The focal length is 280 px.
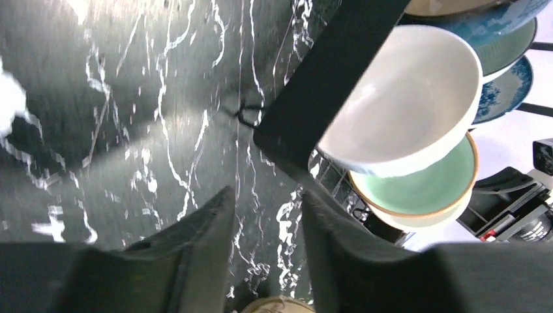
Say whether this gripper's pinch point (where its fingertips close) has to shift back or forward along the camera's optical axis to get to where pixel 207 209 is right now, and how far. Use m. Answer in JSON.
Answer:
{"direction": "back", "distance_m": 0.040}

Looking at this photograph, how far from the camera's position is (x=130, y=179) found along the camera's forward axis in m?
0.174

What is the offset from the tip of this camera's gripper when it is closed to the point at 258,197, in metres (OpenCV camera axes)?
(-0.010, 0.018, 0.112)

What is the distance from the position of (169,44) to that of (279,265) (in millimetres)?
266

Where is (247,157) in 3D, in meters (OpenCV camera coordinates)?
(-0.020, -0.001, 0.234)

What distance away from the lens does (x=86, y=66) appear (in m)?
0.138

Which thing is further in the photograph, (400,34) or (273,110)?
(400,34)

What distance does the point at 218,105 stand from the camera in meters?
0.196

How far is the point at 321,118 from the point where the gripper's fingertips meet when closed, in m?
0.055

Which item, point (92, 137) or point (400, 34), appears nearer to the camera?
point (92, 137)

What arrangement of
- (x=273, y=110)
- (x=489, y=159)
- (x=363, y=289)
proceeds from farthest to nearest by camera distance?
(x=489, y=159) → (x=273, y=110) → (x=363, y=289)

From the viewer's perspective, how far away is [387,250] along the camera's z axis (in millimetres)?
70

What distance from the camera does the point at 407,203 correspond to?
11.11 inches

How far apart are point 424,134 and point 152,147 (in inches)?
6.90

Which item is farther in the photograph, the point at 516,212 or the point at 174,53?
the point at 516,212

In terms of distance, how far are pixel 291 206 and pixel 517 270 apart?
0.904ft

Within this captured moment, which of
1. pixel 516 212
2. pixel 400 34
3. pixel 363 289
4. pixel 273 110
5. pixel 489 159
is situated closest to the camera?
pixel 363 289

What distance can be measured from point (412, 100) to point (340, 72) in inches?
2.85

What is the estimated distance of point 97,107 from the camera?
14.7 centimetres

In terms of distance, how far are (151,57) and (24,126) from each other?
69 mm

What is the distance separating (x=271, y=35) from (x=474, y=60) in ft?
0.436

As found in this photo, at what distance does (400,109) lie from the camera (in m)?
0.212

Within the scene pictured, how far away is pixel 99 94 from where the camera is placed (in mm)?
146

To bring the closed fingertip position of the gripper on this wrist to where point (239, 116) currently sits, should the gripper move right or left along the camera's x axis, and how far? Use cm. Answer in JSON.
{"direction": "left", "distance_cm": 2.2}

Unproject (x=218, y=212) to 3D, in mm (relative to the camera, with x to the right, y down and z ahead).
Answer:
(-20, 20, 104)

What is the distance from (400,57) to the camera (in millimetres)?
217

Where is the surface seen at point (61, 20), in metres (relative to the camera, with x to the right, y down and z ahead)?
(-0.094, -0.062, 0.125)
